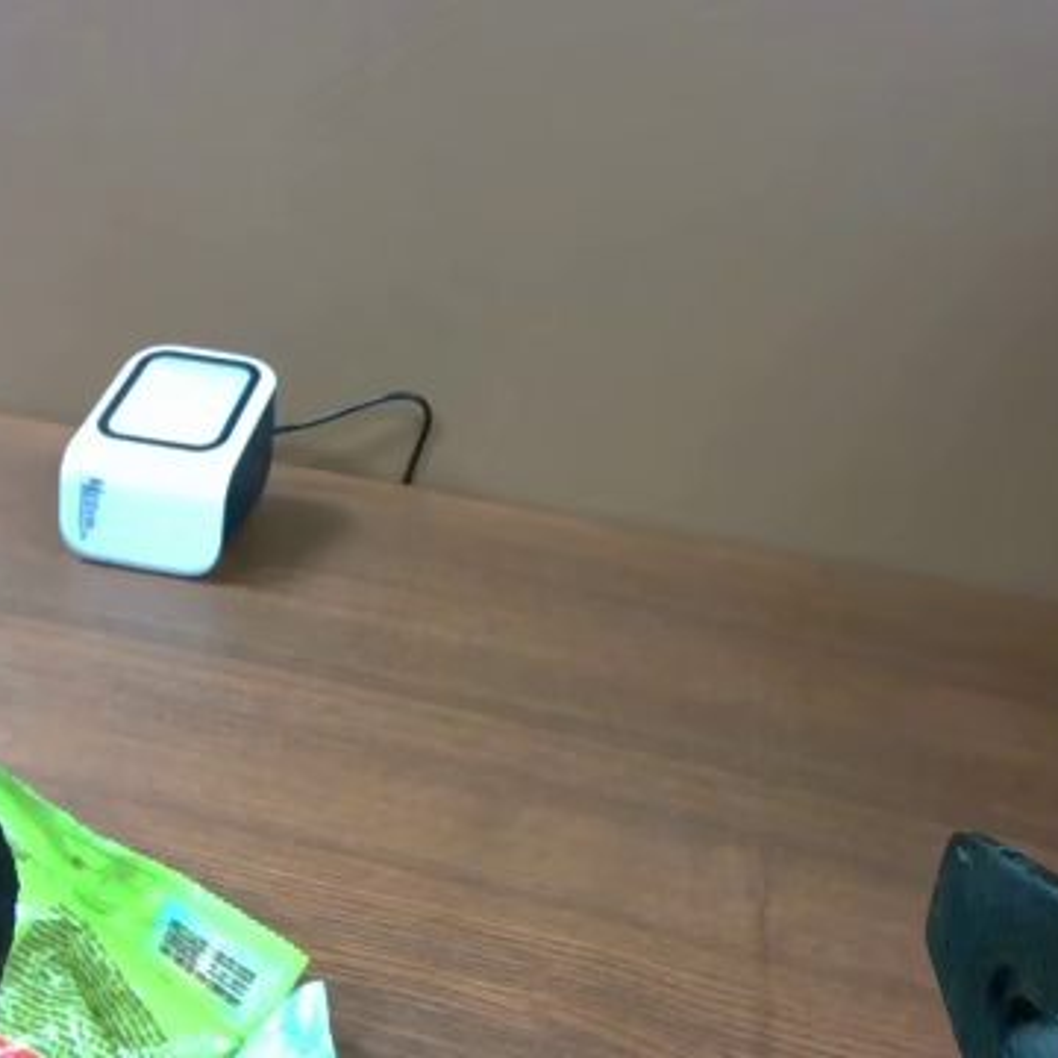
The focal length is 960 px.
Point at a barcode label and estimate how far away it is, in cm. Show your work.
Location: (192, 950)
Opposite edges: (165, 927), (252, 993)
Size in pixels = sqrt((252 - 165)^2 + (993 - 927)^2) = 109 px
True size: about 3.1 cm
Distance = focal length * true size / size in pixels = 960 * 3.1 / 109 = 27.3 cm
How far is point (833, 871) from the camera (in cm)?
36.3
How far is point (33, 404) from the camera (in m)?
0.674
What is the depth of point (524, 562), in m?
0.564
